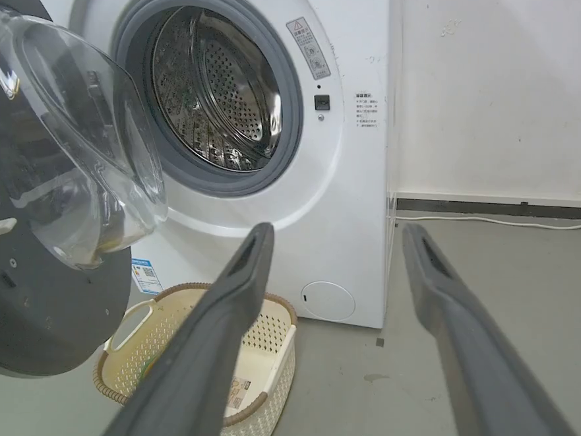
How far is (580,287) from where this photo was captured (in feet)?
2.265

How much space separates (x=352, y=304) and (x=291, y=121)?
37.1cm

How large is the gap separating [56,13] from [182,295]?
51.5 centimetres

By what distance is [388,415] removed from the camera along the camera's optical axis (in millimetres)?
541

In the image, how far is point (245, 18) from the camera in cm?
44.4

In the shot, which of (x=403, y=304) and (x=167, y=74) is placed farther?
(x=403, y=304)

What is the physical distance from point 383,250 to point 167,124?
477 mm

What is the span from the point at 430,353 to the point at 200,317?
0.673m

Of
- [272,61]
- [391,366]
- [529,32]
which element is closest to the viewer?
[272,61]

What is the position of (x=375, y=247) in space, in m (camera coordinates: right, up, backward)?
(0.145, -0.049, -0.547)

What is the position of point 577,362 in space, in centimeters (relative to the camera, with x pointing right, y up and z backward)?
(54.1, -27.6, -54.6)

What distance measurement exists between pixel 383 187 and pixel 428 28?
59.0 centimetres

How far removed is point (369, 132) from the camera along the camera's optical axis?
0.449m

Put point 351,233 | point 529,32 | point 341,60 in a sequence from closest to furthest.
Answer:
point 341,60 < point 351,233 < point 529,32

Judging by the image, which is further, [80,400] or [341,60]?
[80,400]

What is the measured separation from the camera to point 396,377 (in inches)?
23.49

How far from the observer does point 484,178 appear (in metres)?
0.942

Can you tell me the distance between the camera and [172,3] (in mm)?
478

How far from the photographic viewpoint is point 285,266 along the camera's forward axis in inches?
25.38

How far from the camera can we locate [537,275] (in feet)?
2.444

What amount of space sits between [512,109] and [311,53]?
0.696m

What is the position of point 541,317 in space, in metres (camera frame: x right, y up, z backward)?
(0.545, -0.218, -0.644)

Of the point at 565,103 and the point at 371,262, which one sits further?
the point at 565,103
